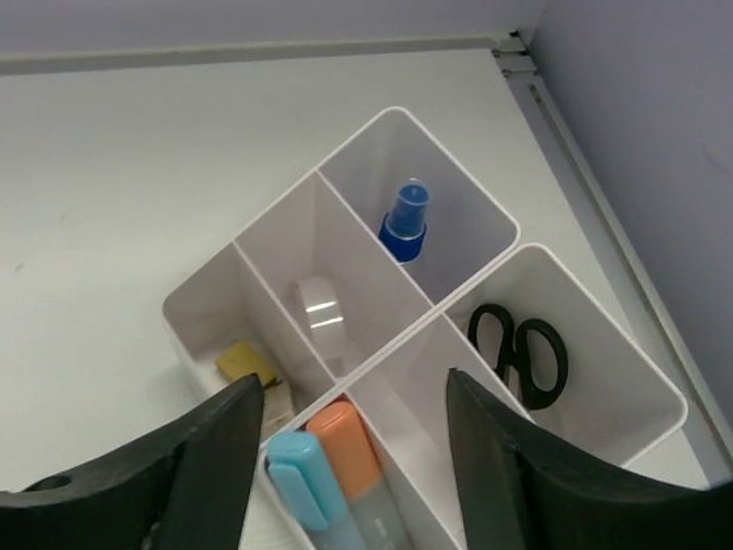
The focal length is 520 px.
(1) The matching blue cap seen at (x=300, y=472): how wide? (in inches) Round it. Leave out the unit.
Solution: 1
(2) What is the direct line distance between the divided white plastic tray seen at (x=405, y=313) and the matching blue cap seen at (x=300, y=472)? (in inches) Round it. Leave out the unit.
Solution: 4
